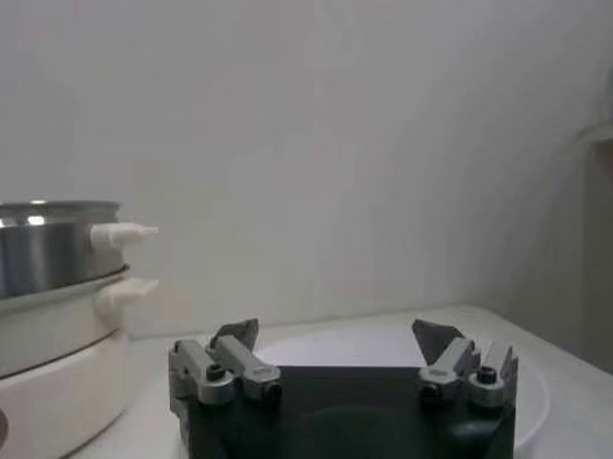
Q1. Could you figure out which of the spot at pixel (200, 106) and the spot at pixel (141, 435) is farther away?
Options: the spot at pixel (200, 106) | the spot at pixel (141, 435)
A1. the spot at pixel (200, 106)

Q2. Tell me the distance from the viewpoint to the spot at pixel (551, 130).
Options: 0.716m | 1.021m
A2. 0.716m

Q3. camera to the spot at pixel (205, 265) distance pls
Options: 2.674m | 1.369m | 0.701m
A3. 0.701m

